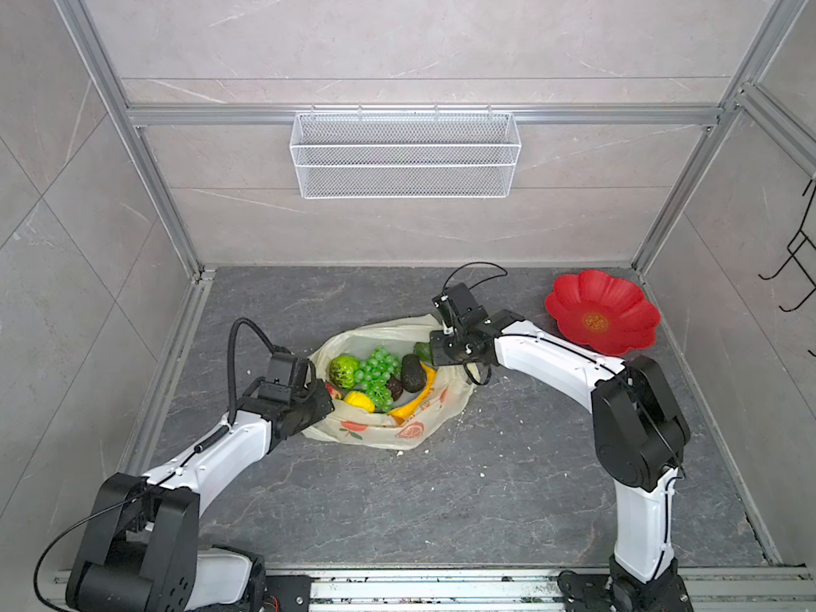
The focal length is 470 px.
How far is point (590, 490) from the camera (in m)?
0.866
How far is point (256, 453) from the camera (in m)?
0.608
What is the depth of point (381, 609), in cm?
74.5
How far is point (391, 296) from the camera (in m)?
1.172
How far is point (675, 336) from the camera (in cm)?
115.0
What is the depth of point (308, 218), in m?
1.156
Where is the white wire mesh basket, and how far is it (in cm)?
(327, 163), 95.5 cm
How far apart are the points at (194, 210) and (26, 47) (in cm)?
46.0
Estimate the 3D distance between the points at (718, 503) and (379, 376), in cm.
66.5
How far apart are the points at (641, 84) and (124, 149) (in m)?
1.045
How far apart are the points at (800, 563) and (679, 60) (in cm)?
92.1
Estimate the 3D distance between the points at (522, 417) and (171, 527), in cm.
70.6
